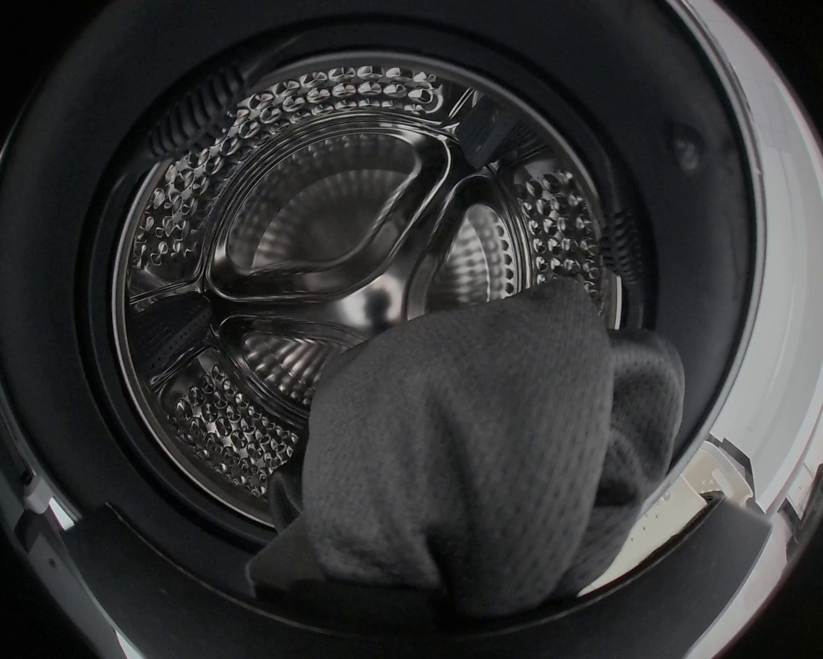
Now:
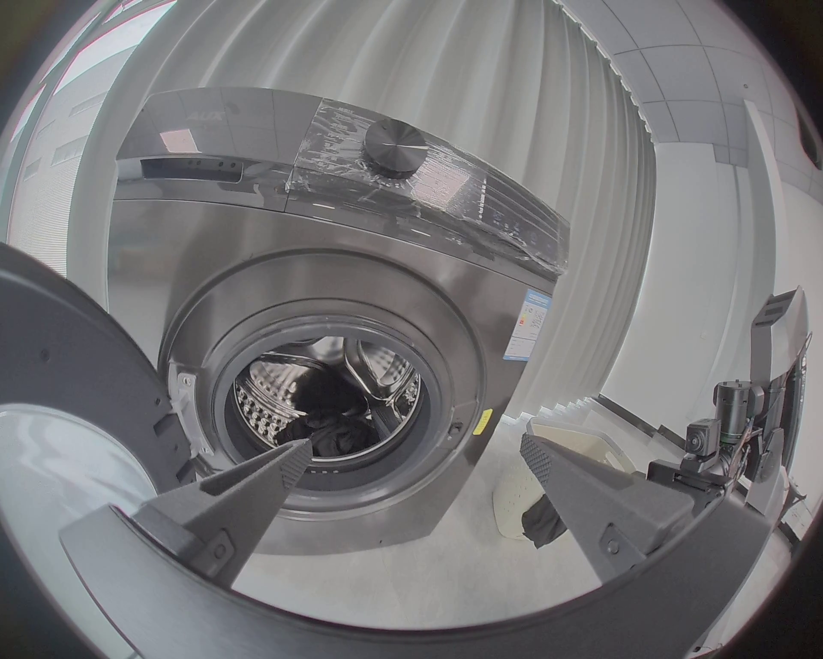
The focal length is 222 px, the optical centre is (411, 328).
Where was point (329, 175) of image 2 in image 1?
out of view
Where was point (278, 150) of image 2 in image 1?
out of view
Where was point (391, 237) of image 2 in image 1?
out of view
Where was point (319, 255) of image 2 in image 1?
out of view
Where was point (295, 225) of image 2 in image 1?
out of view
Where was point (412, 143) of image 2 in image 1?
out of view
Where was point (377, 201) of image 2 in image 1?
out of view
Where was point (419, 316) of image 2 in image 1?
out of view
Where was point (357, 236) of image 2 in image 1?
out of view
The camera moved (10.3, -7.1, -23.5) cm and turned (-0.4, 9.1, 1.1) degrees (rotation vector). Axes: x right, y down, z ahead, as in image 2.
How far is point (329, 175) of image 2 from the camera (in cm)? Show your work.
In image 1: out of view, so can't triangulate
Estimated depth ≈ 16.0 cm
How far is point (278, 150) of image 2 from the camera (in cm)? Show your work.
In image 1: out of view, so can't triangulate
Estimated depth ≈ 13.8 cm
